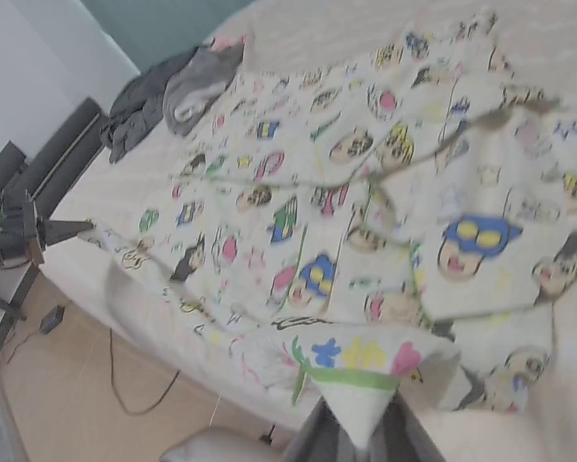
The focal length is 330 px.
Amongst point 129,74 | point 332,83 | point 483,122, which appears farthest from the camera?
point 129,74

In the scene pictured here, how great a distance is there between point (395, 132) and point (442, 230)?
12.2 cm

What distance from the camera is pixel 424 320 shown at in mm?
191

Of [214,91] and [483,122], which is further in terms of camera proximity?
[214,91]

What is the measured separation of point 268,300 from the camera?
0.288m

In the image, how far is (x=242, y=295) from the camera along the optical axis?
310 millimetres

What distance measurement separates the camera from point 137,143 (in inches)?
34.51

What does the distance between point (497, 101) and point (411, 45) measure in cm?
19.4

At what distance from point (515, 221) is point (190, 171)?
1.521 ft

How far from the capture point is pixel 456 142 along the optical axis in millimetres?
254

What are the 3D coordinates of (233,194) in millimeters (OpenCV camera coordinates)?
(-68, -44, 403)

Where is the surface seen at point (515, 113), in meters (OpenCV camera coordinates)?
(0.190, -0.100, 0.224)

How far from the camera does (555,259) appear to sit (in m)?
0.161

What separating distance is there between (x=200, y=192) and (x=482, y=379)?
402 mm

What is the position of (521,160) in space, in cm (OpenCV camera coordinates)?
(17.9, -5.4, 20.8)

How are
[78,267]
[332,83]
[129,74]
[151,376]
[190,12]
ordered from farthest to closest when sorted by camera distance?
1. [129,74]
2. [190,12]
3. [151,376]
4. [78,267]
5. [332,83]

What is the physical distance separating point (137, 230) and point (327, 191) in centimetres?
36.5

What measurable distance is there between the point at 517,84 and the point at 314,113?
0.867 ft

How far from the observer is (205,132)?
0.607m

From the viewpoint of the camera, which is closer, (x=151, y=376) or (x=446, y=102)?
(x=446, y=102)

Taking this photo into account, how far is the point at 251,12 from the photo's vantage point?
1273 mm

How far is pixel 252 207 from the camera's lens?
0.368m

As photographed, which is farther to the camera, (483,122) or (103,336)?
(103,336)
